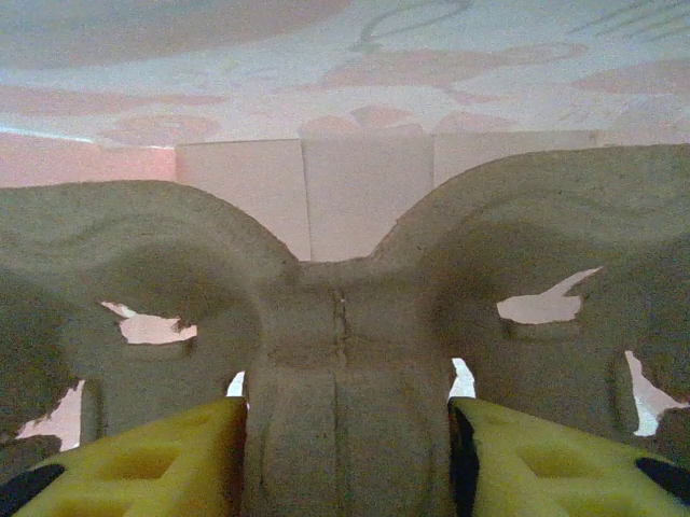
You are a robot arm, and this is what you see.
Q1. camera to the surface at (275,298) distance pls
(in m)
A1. ~0.071 meters

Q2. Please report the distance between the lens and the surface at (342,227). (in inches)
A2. ~8.6 inches

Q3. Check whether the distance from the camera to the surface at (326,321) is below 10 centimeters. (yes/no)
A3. yes

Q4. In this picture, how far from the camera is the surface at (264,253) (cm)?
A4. ~7.1 centimeters

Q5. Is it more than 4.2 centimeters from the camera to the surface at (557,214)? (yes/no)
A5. yes

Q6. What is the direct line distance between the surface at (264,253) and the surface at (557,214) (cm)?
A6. ~5.0 centimeters

